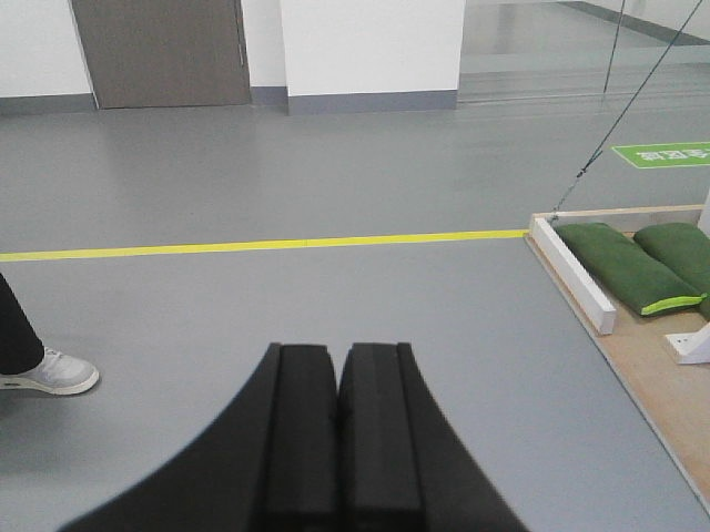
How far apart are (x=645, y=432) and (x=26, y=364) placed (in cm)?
134.4

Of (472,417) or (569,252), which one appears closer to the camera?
(472,417)

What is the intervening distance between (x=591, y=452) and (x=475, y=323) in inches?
17.43

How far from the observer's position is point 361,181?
2.320 meters

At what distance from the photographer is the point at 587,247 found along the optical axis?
1.655 metres

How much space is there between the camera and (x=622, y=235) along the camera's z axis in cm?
171.3

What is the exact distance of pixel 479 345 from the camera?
1.423 metres

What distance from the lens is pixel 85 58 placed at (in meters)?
3.152

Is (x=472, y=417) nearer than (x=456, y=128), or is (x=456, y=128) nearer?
(x=472, y=417)

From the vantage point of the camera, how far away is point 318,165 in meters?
2.481

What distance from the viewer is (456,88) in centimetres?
305.7

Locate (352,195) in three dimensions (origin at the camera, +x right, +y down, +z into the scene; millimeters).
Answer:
(39, -185, 2206)

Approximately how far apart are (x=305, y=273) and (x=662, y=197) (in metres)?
1.420

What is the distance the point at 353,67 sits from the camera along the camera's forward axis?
2983 millimetres

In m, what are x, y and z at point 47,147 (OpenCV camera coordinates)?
(-1.491, -0.475, 2.808)

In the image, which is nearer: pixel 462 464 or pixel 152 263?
pixel 462 464

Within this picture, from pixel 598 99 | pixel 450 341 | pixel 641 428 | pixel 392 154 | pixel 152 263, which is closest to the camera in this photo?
pixel 641 428

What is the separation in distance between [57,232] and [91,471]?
116.1 cm

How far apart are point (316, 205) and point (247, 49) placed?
1.453 metres

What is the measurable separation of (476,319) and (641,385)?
16.27 inches

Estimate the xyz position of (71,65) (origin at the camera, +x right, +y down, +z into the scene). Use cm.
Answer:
(-154.3, -100.4, 317.0)

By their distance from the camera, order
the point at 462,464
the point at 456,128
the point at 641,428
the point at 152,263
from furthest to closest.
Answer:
the point at 456,128
the point at 152,263
the point at 641,428
the point at 462,464

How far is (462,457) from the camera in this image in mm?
96
